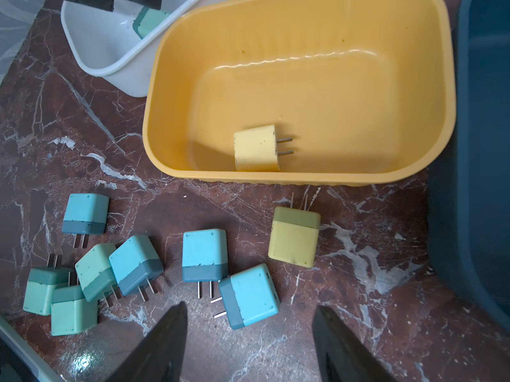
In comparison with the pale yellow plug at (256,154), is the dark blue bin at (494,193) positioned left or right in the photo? Right
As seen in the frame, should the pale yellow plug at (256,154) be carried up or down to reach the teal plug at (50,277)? Down
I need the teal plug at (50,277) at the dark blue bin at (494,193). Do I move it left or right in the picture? Right
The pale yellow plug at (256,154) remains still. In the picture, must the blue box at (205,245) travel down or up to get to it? Up
